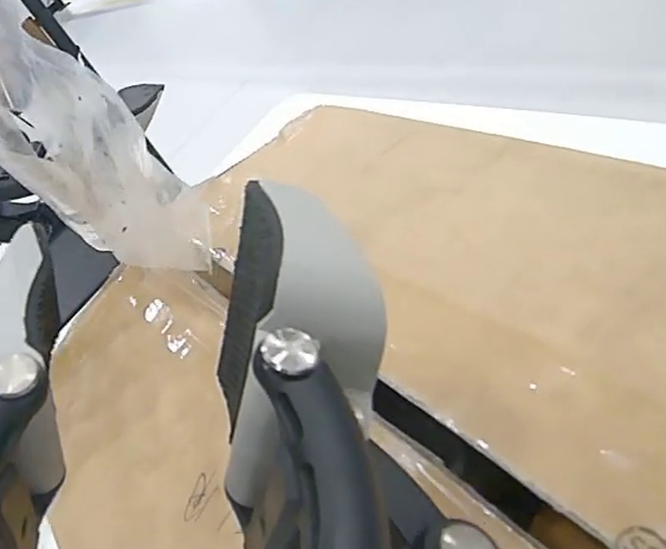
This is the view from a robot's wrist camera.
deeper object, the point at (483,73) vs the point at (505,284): the point at (483,73)
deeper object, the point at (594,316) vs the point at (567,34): the point at (567,34)
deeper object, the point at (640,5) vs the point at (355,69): the point at (355,69)
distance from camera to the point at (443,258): 23 centimeters
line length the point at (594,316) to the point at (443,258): 5 centimeters
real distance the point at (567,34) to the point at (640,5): 16 centimeters
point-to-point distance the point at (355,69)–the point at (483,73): 40 centimeters
